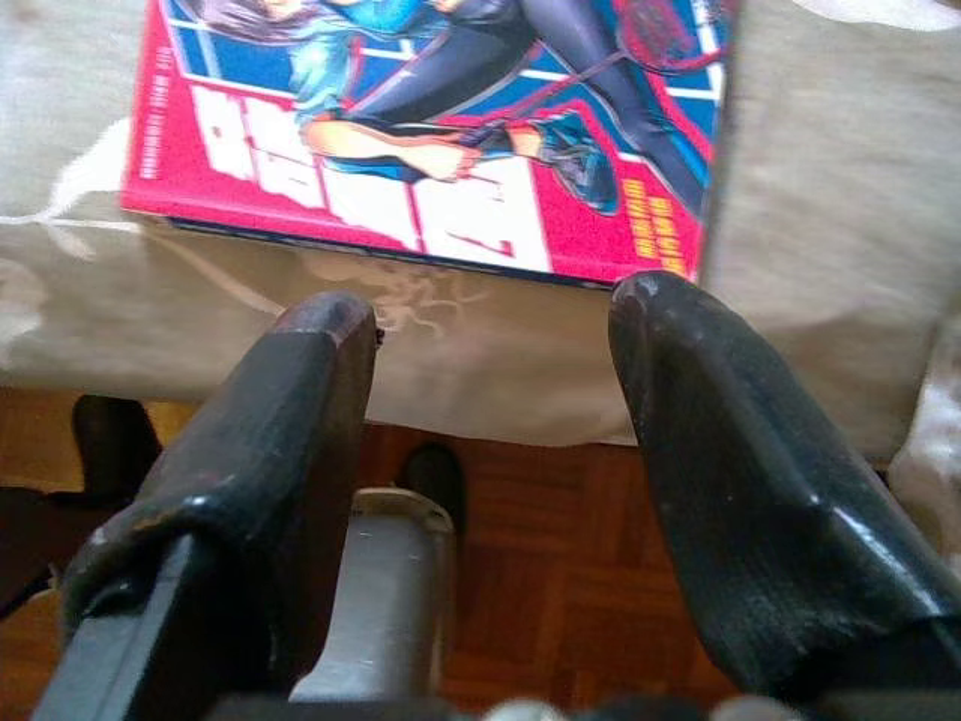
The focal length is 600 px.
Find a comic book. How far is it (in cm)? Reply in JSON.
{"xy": [529, 138], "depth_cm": 22.1}
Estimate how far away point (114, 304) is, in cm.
25.1
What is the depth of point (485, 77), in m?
0.221
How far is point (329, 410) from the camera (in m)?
0.068
